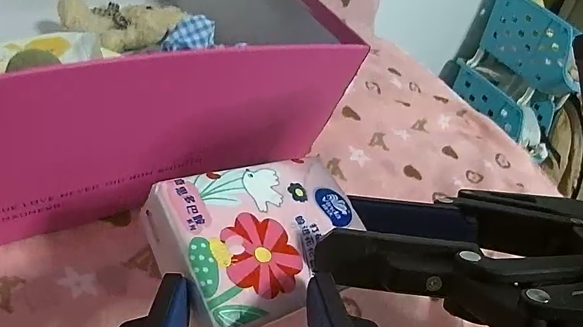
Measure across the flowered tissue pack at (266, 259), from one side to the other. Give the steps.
Real size ≈ 5.0 cm
Edge pixels: (226, 170), (290, 311)
Size in the image = √((290 - 226)² + (311 - 170)²) = 155 px
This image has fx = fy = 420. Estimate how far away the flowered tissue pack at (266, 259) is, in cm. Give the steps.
Distance = focal length · real size / size in the image = 420 · 5.0 / 155 = 13.5 cm
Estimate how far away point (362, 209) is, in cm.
16.0
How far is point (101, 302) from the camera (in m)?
0.189
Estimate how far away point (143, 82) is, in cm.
16.5
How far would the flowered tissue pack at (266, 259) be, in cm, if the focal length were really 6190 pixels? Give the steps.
Distance = focal length · real size / size in the image = 6190 · 5.0 / 155 = 199.7 cm
